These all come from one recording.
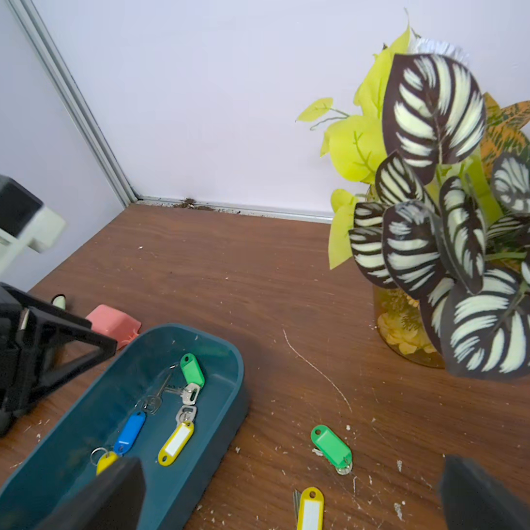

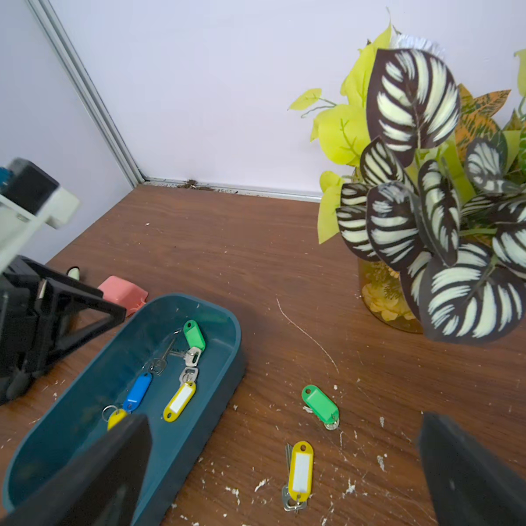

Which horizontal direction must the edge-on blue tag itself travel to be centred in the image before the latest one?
Right.
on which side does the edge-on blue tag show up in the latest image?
Left.
